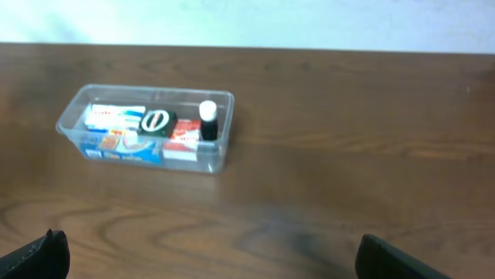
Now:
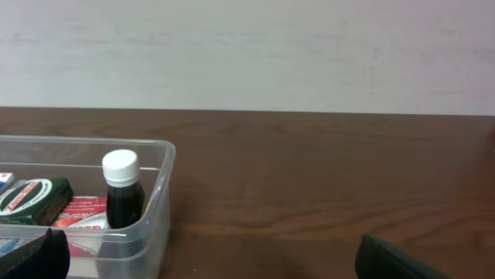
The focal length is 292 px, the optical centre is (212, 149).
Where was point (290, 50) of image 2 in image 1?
[322, 2]
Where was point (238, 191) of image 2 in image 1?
[269, 116]
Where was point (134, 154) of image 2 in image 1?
[215, 104]
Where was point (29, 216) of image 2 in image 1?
[164, 133]
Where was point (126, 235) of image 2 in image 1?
[214, 144]
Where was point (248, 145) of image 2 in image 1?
[280, 81]
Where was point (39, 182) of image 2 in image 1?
[161, 113]
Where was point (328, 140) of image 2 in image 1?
[341, 77]
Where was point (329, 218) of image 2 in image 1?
[322, 136]
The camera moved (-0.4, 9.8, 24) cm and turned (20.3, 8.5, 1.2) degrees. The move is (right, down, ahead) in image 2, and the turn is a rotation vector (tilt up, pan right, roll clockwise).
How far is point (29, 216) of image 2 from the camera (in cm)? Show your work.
Same point in image 1: (164, 133)
Lens distortion: small
Without the rotation = (164, 133) rotated by (-20.3, -8.5, -1.2) degrees = (115, 242)
Parallax in x = 115 − 29 = 86 px
Pixels from centre = 115 − 212 = -97 px
Depth = (focal length × move right − pixels from centre × move ahead) ÷ parallax = (292 × (-0.4) − (-97) × 24) ÷ 86 = (-116.8 − (-2328)) ÷ 86 = 2211.2 ÷ 86 = 25.7 cm
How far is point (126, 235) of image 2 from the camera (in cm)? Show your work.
Same point in image 1: (214, 144)
Lens distortion: small
Without the rotation = (214, 144) rotated by (-20.3, -8.5, -1.2) degrees = (170, 253)
Parallax in x = 170 − 126 = 44 px
Pixels from centre = 170 − 212 = -42 px
Depth = (focal length × move right − pixels from centre × move ahead) ÷ parallax = (292 × (-0.4) − (-42) × 24) ÷ 44 = (-116.8 − (-1008)) ÷ 44 = 891.2 ÷ 44 = 20.3 cm
